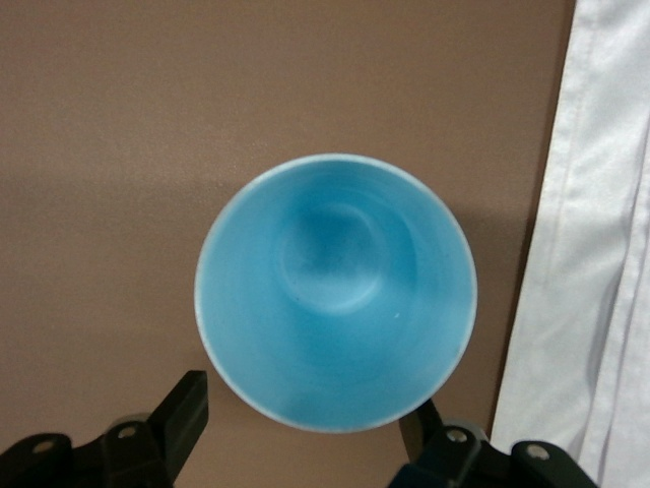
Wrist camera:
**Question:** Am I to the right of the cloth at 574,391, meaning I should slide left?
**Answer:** No

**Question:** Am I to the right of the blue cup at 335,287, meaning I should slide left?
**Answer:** No

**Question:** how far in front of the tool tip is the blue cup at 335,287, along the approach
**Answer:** 2.8 centimeters in the pointing direction.

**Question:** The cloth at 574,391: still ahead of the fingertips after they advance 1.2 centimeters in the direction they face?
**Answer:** Yes

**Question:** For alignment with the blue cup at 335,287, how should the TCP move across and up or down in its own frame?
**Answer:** Go 1.4 centimeters to the right and 4.1 centimeters up.

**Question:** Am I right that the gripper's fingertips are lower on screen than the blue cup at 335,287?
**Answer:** Yes.

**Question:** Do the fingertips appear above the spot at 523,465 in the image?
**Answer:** Yes.

